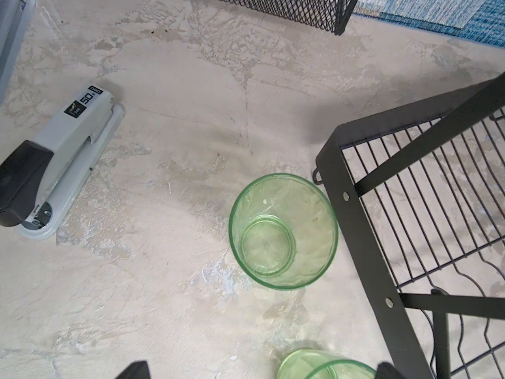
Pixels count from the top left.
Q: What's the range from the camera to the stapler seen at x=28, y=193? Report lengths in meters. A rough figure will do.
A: About 0.22 meters.
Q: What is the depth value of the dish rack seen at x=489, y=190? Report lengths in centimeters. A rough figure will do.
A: About 32 centimeters.
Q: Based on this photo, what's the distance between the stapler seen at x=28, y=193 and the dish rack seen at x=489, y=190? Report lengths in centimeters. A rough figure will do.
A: About 48 centimeters.
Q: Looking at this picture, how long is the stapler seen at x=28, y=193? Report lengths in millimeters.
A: About 145 millimeters.
